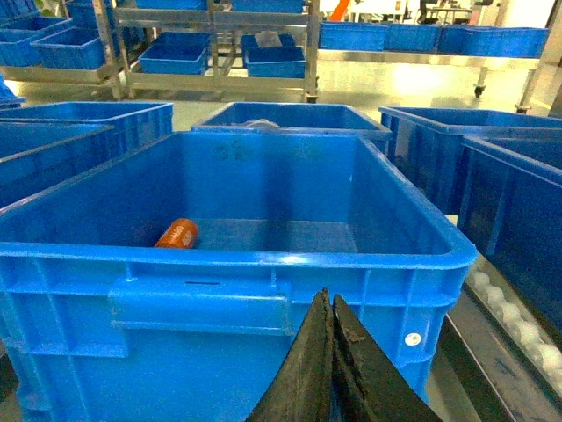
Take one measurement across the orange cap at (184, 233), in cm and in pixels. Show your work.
True size ~ 5.0 cm
Edges: (164, 232), (197, 234)
Size in pixels = sqrt((197 - 164)**2 + (234 - 232)**2) = 33 px
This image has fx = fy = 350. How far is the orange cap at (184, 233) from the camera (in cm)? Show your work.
Distance = focal length * true size / size in pixels = 350 * 5.0 / 33 = 53.0 cm
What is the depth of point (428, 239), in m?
0.253
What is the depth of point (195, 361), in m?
0.236
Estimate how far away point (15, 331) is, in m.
0.232
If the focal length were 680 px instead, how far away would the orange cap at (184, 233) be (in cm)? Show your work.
Distance = focal length * true size / size in pixels = 680 * 5.0 / 33 = 103.0 cm
